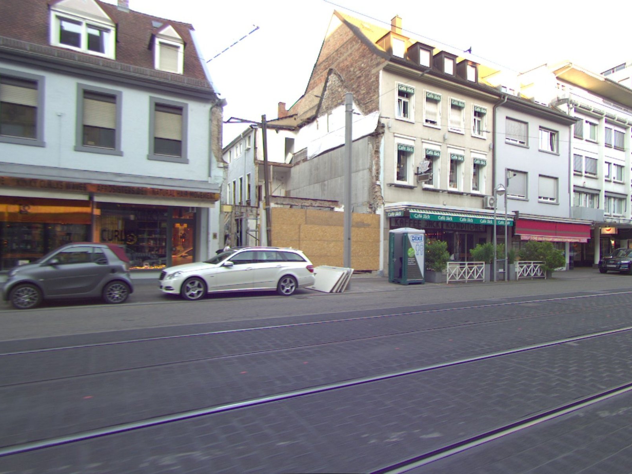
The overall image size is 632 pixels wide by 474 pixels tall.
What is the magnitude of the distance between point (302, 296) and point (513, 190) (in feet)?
64.0

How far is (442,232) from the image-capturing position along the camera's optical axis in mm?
26658

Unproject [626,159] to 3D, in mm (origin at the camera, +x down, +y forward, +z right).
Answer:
(-6407, 32666, 26830)

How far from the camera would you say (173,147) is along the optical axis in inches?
670

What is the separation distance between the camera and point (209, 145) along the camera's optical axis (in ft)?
51.8

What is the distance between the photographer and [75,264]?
9896 millimetres

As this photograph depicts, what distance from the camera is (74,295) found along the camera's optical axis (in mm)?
9901

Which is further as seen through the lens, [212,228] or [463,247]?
[463,247]

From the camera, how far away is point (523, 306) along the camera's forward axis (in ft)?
29.2

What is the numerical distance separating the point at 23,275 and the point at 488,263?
18.1 meters

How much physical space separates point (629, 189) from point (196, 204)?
37767 millimetres

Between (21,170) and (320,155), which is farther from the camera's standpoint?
(320,155)

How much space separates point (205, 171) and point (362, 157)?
8.43m

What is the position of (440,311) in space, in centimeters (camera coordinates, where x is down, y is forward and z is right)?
(152, 820, 267)

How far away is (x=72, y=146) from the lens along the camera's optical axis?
44.4ft

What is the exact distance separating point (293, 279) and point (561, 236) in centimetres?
2111

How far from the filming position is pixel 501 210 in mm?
21890

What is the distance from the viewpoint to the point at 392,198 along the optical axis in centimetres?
2021

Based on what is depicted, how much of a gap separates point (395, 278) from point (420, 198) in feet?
20.7

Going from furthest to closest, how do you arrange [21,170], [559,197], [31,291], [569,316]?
[559,197], [21,170], [31,291], [569,316]

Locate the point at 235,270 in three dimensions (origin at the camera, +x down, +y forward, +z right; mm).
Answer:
(967, 11660, -2388)

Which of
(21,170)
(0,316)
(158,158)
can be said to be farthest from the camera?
(158,158)

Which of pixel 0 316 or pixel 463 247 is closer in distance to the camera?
pixel 0 316
